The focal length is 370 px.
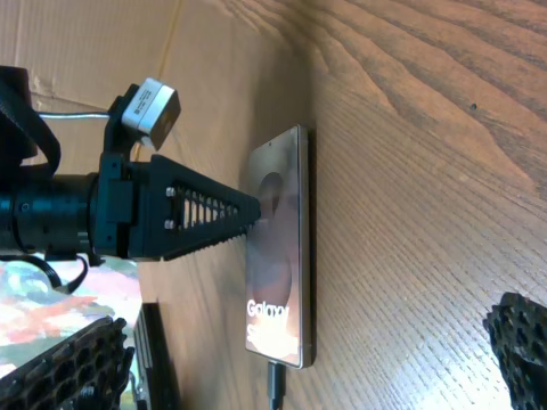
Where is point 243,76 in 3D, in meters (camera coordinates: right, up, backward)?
(-0.030, 0.129, -0.374)

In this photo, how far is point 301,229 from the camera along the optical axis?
0.241 meters

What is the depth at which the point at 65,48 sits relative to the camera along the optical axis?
0.626m

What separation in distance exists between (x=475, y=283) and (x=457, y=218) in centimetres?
2.8

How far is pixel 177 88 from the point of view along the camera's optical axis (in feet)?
1.940

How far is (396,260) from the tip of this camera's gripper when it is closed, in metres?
0.104

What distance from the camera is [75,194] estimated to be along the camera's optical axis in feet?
0.789

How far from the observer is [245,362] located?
11.79 inches

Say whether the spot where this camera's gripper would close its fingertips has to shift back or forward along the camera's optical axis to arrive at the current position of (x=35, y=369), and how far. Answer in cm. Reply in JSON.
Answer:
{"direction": "back", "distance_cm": 2.4}

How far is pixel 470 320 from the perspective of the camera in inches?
5.74

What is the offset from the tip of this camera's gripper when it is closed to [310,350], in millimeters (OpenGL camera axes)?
(18, -56, -134)

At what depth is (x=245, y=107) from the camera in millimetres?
359

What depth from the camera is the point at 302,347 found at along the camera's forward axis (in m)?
0.226

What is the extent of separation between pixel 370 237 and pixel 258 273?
110 millimetres

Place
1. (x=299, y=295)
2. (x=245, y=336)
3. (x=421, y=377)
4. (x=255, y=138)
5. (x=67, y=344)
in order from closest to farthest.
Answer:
(x=67, y=344) → (x=421, y=377) → (x=299, y=295) → (x=245, y=336) → (x=255, y=138)

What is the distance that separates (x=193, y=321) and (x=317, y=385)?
0.723ft

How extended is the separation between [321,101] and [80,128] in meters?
0.597

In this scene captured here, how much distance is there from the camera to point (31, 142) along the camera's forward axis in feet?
0.812

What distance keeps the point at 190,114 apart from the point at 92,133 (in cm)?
29.9

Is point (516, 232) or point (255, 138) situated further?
point (255, 138)

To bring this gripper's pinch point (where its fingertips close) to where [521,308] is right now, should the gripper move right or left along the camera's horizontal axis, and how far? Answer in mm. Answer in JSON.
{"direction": "right", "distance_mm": 52}

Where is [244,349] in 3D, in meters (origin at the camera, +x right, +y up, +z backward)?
(-0.023, -0.118, -0.304)

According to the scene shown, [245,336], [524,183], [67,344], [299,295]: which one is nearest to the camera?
[67,344]

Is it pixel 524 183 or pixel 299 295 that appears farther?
pixel 299 295

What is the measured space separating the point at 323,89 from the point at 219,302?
0.718ft

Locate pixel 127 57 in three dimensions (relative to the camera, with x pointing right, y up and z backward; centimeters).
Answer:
(-25.8, 26.1, -66.5)
